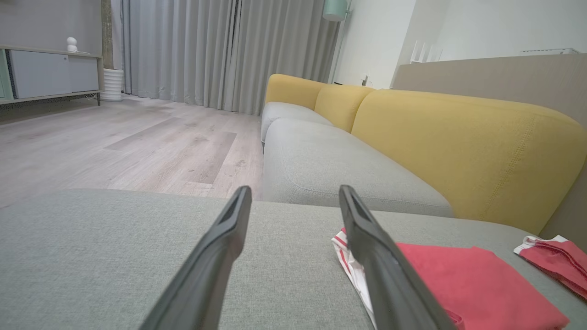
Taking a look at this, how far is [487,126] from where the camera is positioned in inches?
26.51

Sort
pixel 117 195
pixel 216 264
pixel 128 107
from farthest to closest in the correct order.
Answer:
1. pixel 128 107
2. pixel 117 195
3. pixel 216 264

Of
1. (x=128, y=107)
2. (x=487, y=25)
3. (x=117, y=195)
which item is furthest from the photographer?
(x=128, y=107)

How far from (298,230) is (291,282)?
100 mm

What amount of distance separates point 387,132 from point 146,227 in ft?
3.879

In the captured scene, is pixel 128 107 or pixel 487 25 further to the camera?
pixel 128 107

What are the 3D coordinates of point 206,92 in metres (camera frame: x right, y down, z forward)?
(-1.312, -1.241, 3.356)

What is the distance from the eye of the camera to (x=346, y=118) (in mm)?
1715

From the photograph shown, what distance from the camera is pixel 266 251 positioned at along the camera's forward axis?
0.273 metres

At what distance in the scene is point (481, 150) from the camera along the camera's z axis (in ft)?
2.217

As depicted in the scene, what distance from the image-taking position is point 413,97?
109.2cm

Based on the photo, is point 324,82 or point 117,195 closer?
point 117,195

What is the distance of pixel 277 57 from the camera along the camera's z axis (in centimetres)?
329.8

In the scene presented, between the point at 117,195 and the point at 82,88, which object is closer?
the point at 117,195

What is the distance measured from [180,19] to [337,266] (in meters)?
3.848

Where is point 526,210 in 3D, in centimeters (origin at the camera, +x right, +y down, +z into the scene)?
(69.9, 10.9, 63.6)

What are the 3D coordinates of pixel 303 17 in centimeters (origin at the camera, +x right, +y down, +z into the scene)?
(14.5, -223.8, 314.1)

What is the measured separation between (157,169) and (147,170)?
4.9 cm

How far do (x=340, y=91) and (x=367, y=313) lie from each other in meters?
2.010

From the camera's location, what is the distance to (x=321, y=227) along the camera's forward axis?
0.351 metres

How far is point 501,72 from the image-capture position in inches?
36.65

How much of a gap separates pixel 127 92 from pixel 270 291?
4.065m

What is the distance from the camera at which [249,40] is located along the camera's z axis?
316.9 centimetres
